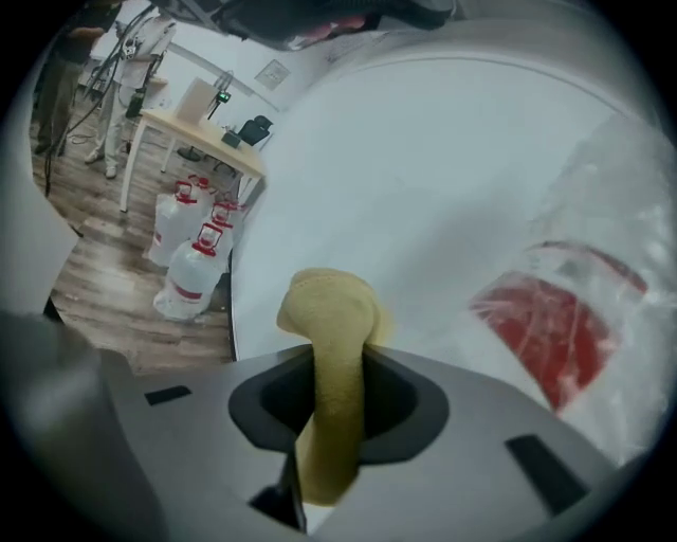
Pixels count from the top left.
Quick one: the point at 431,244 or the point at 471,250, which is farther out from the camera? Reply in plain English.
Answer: That would be the point at 431,244.
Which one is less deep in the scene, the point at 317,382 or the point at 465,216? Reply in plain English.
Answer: The point at 317,382 is nearer.
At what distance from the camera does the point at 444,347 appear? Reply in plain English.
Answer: It's 26.3 centimeters away.
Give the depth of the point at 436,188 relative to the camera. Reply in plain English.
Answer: Looks like 34.9 centimeters.
